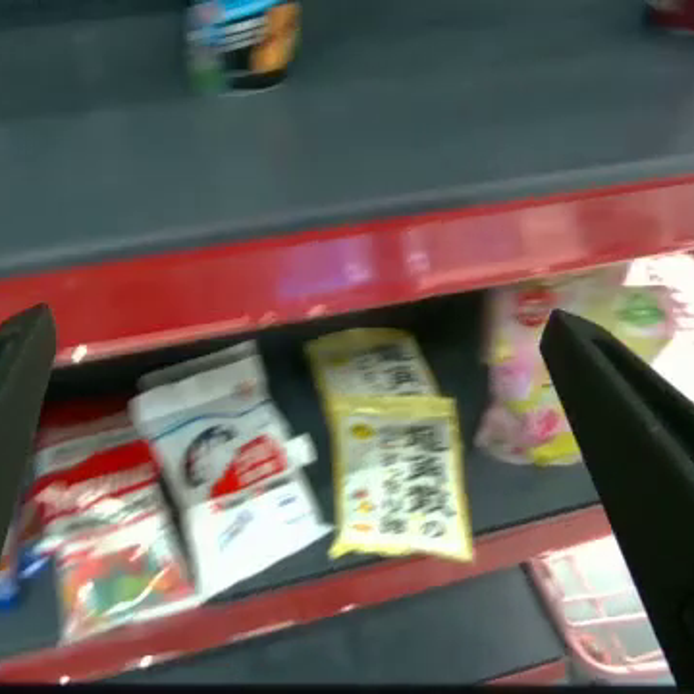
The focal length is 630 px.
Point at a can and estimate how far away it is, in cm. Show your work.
Location: (224, 54)
Edges: (187, 46), (295, 46)
Apparent span = 295 - 187 = 108 px
True span ≈ 6.4 cm
Depth = focal length · true span / apparent span = 630 · 6.4 / 108 = 37.3 cm
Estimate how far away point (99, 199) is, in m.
0.303
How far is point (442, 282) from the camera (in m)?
0.303
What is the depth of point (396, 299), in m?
0.301
